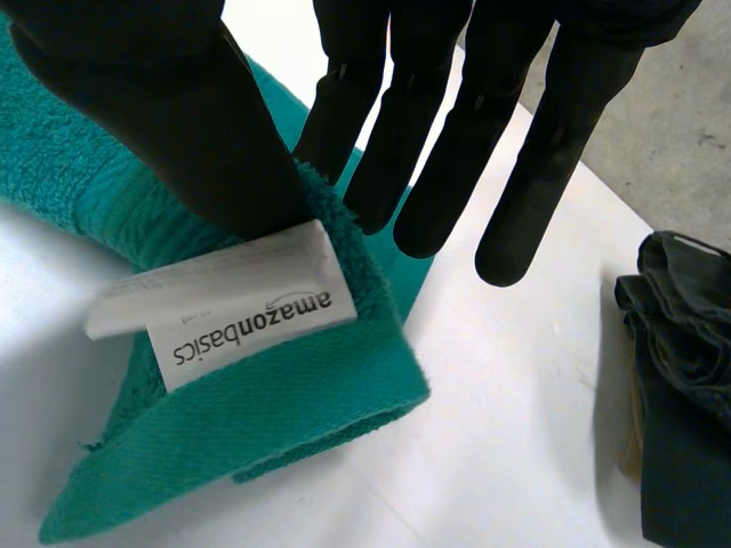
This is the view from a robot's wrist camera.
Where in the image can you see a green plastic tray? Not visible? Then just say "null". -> null
I need to know: is the spot at pixel (152, 147) nearer the camera than the label seen at (230, 309) is? Not visible? Then just say "null". -> Yes
